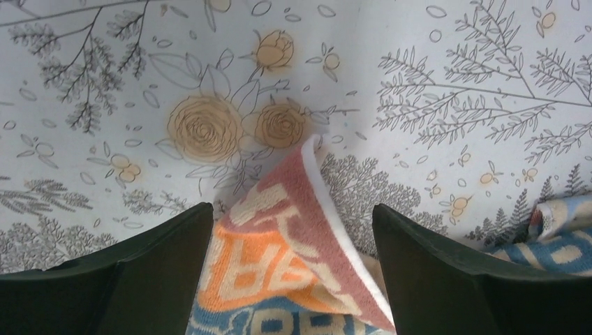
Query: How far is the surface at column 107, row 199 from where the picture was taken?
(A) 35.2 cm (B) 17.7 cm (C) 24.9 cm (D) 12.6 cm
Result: (B)
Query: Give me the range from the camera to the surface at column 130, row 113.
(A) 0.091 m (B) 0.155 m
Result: (B)
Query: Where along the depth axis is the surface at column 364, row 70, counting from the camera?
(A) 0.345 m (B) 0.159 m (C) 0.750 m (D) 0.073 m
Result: (B)
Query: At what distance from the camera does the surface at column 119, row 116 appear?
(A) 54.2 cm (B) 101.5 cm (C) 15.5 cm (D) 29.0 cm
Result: (C)
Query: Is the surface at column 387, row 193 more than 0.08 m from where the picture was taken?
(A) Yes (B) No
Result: (A)
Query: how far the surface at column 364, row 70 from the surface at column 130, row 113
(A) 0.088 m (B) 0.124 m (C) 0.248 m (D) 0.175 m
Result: (B)
